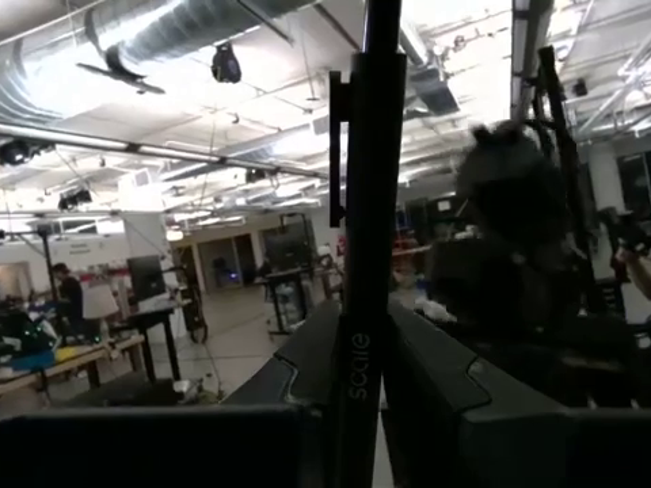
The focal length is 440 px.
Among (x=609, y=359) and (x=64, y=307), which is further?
(x=64, y=307)

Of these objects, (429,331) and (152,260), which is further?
(152,260)

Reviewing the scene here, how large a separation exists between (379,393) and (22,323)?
12.978 ft

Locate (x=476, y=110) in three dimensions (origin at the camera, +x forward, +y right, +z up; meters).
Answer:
(5.600, 1.936, 1.709)

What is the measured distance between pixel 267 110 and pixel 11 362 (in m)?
3.564

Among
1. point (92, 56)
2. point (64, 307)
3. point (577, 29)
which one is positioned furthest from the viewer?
point (577, 29)

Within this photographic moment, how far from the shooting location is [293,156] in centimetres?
601.1

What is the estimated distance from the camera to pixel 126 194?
17.877 ft

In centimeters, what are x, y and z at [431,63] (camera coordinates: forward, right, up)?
(451.8, 109.9, 186.7)

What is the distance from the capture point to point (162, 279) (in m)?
4.611

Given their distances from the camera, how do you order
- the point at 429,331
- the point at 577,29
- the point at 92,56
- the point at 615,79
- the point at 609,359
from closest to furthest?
the point at 429,331 → the point at 609,359 → the point at 92,56 → the point at 577,29 → the point at 615,79

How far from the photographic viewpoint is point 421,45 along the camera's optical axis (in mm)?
4272

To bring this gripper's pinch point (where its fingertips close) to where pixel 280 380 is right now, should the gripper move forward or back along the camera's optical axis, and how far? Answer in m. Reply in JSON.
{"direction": "back", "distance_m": 0.043}

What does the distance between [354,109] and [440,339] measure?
4.7 cm

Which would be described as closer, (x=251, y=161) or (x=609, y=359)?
(x=609, y=359)

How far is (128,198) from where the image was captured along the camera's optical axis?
544.5 centimetres

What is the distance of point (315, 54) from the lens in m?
4.301

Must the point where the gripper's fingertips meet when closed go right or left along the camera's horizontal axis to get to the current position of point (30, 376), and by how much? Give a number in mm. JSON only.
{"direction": "left", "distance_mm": 1968}

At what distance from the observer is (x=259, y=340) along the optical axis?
5.849 metres

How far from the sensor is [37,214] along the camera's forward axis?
5131 mm

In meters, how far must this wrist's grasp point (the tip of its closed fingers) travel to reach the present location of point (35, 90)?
3.755

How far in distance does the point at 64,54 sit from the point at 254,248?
3.518 meters

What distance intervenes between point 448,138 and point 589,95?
5.875 ft

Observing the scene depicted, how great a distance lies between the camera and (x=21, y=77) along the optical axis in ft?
9.943

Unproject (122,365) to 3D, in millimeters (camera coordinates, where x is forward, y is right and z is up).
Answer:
(3899, -1804, -1081)

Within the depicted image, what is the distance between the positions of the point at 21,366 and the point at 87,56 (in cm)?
219.7

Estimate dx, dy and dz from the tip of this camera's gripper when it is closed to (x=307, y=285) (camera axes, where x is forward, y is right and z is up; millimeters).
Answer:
(6176, -271, -571)
